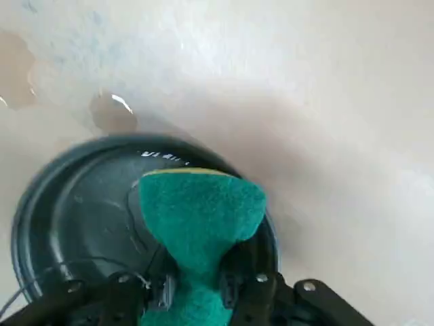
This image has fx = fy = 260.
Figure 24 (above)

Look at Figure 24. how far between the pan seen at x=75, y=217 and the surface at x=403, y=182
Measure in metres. 0.220 m
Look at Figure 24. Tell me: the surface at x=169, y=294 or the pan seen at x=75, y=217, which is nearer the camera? the surface at x=169, y=294
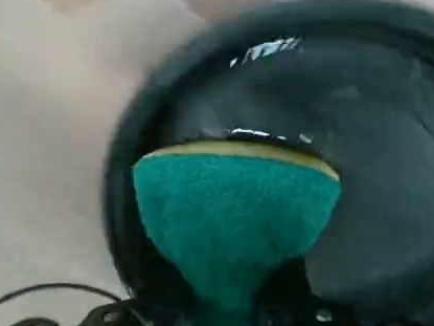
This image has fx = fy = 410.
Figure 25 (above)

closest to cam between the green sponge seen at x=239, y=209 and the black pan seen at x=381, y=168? the green sponge
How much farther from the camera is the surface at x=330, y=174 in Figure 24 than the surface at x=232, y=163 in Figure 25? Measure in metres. 0.043 m
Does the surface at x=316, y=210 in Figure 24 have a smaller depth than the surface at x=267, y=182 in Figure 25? no
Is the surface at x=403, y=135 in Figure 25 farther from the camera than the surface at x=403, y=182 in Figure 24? no
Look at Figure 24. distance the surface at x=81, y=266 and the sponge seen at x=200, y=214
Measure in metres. 0.123 m
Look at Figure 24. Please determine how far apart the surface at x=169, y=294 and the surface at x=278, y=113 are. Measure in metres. 0.115 m
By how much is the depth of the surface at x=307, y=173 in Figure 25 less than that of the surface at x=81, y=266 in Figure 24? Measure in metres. 0.062 m
